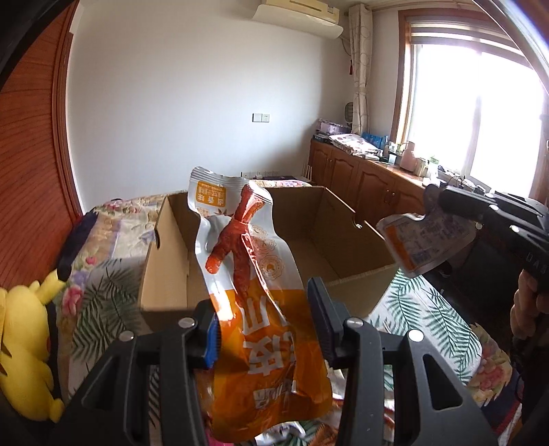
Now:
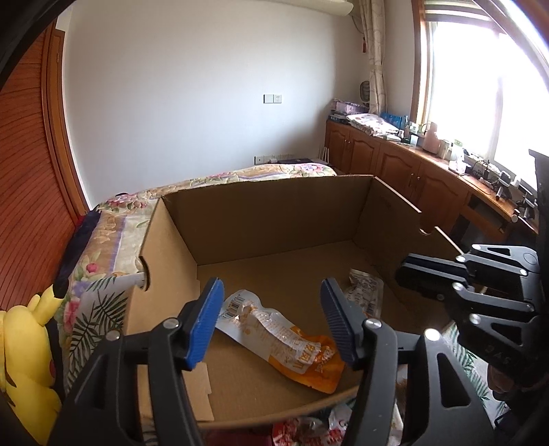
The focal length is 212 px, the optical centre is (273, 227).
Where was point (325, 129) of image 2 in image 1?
[309, 148]
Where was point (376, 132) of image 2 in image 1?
[356, 152]
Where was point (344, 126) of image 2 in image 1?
[327, 146]
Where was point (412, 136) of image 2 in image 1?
[391, 155]
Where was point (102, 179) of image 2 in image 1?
[97, 185]
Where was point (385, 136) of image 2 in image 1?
[364, 155]
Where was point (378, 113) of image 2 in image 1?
[360, 133]
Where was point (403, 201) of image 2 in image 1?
[343, 204]
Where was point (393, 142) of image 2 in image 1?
[371, 161]
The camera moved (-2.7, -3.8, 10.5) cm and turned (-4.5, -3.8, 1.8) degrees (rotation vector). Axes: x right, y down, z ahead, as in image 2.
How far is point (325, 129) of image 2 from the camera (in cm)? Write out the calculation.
Same point in image 1: (309, 148)
Lens distortion: too large to triangulate
Depth ≈ 197.7 cm
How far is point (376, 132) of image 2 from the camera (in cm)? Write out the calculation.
Same point in image 1: (356, 152)
Lens distortion: too large to triangulate
Depth ≈ 136.2 cm
